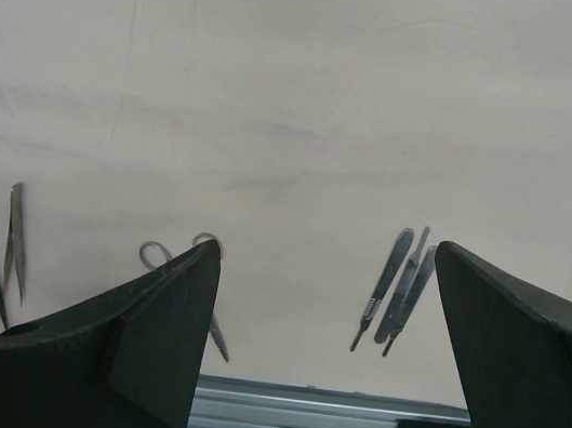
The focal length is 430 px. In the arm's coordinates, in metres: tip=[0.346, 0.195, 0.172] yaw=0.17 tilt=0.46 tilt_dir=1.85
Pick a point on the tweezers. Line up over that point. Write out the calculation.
Tweezers: at (15, 229)
Where the gripper would land: (341, 131)
Error right in the image ≈ -0.264 m
Error up in the image ≈ -0.087 m
Image right, in the arm's axes = (cos(yaw), sin(yaw)) = (cos(0.17), sin(0.17)) = (0.986, 0.169)
Image up, in the arm's axes = (-sin(yaw), cos(yaw)) = (-0.169, 0.986)
Move = error right × image right + error up × image up = -0.264 × (0.986, 0.169) + (-0.087) × (-0.169, 0.986) = (-0.246, -0.130) m
New position = tip + move = (0.346, 0.195) + (-0.246, -0.130) = (0.100, 0.065) m
Distance to move = √((-0.246)² + (-0.130)²) = 0.278 m
Lined up before the move (within 0.02 m)? 0.278 ≥ 0.02, so no
